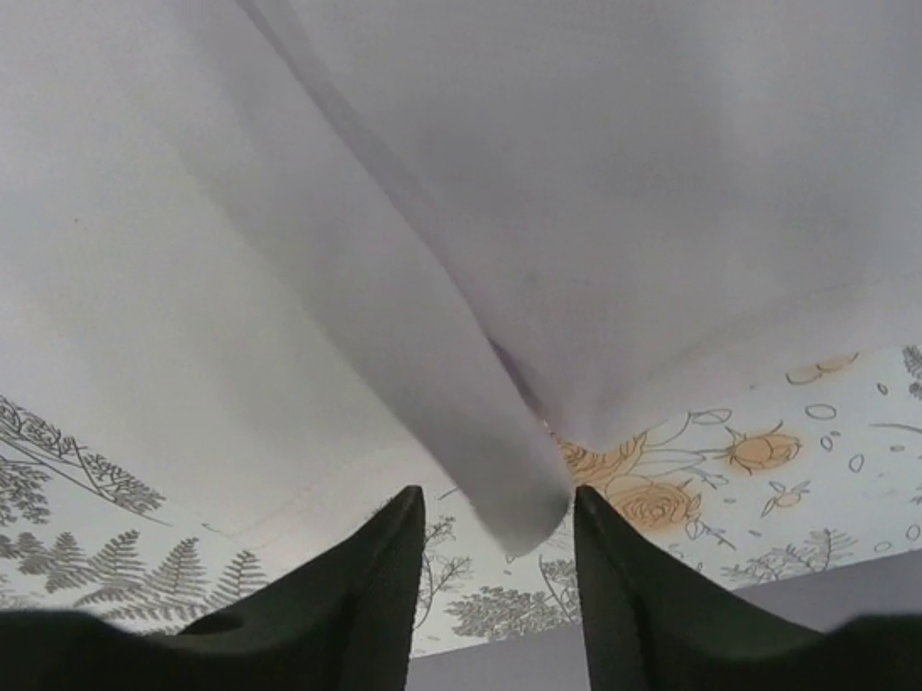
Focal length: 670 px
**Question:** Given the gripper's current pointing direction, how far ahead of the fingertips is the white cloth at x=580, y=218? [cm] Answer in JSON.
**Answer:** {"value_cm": 3.0}

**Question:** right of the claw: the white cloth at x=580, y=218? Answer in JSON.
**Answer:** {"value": true}

